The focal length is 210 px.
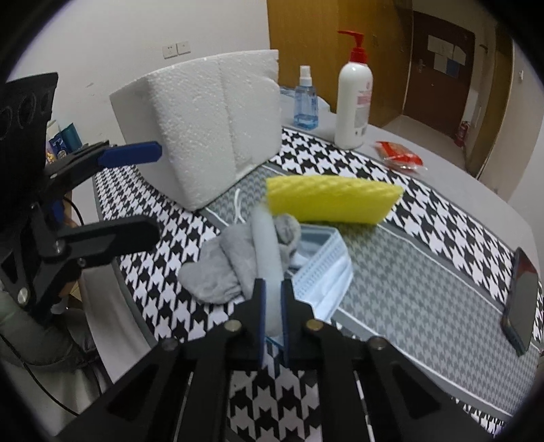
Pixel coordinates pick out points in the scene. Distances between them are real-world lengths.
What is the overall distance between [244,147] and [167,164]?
0.320ft

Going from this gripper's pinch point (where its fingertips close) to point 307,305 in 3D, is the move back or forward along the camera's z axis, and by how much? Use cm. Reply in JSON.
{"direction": "back", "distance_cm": 3.4}

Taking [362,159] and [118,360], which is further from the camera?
[362,159]

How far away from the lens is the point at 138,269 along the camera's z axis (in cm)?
18.6

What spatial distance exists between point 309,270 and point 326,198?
5.8 cm

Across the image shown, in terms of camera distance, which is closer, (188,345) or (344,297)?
(188,345)

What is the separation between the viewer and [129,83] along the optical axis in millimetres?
124

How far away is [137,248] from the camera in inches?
3.11

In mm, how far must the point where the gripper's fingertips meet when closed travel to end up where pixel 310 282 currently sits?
27

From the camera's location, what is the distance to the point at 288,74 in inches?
49.62

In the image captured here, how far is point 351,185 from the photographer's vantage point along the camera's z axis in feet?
0.49

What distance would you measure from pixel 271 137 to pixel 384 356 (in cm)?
28.1

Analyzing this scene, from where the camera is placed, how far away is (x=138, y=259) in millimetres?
194

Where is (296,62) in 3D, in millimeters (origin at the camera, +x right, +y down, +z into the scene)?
(176, -1220, 1135)

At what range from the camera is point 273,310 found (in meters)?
0.12

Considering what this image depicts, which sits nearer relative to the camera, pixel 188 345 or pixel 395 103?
pixel 188 345

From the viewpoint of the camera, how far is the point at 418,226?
19.7 cm

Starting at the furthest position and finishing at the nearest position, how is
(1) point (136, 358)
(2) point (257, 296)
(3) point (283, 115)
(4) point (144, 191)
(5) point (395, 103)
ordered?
(5) point (395, 103)
(3) point (283, 115)
(4) point (144, 191)
(1) point (136, 358)
(2) point (257, 296)

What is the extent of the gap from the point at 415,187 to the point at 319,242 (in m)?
0.20

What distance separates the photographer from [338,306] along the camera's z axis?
0.15m

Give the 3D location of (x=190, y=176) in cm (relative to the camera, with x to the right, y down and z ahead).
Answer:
(-8.3, -5.6, 19.6)

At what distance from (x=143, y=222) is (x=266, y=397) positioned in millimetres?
135

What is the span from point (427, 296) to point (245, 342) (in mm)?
171

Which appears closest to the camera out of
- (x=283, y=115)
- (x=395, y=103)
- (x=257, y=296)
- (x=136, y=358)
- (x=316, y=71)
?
(x=257, y=296)

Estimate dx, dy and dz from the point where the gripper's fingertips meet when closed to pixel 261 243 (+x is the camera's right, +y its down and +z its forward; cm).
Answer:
(-0.9, -2.8, 2.4)

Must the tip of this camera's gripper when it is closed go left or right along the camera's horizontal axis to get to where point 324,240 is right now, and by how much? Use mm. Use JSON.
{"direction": "right", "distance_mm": 38}

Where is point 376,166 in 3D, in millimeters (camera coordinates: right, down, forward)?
(156, -98, 276)
